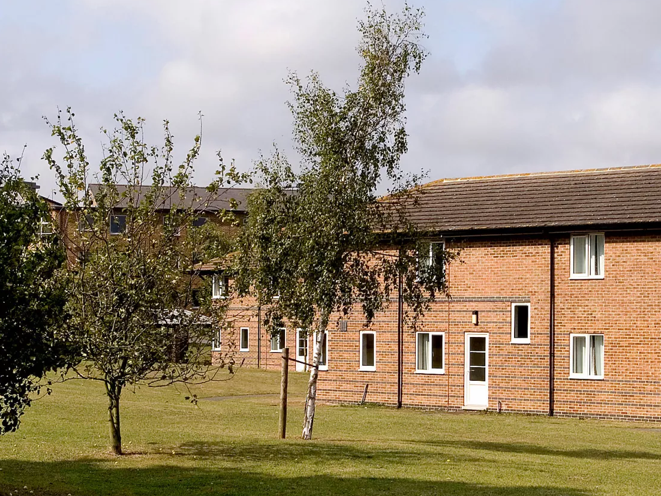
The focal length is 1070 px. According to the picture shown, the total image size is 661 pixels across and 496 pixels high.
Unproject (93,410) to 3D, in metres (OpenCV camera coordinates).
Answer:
(-6.35, 4.37, 28.90)

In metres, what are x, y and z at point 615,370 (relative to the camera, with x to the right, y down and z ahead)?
(9.19, 3.94, 33.99)

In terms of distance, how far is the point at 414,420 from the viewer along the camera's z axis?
3183cm

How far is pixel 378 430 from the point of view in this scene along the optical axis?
2757cm

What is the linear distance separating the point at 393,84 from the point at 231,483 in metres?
9.74

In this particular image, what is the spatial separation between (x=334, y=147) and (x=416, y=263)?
3.04 meters

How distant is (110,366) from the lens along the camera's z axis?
728 inches

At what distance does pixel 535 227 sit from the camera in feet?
115

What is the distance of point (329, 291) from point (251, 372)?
33.5 meters

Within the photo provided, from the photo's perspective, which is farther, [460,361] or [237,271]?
[460,361]

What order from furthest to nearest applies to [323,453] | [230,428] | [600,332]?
1. [600,332]
2. [230,428]
3. [323,453]

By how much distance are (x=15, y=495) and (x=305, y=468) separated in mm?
5347

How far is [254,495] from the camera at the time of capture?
15.5 m

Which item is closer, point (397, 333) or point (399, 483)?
point (399, 483)

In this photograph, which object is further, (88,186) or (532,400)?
(532,400)

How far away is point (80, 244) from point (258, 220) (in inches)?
152

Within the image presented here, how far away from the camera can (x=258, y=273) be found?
71.6ft

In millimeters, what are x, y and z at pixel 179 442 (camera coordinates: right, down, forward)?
(-3053, 3937, 21680)

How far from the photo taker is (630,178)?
1432 inches

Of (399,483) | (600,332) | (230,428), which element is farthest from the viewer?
(600,332)

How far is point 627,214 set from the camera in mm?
34046

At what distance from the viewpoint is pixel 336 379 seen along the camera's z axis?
1551 inches

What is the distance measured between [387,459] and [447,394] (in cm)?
1698
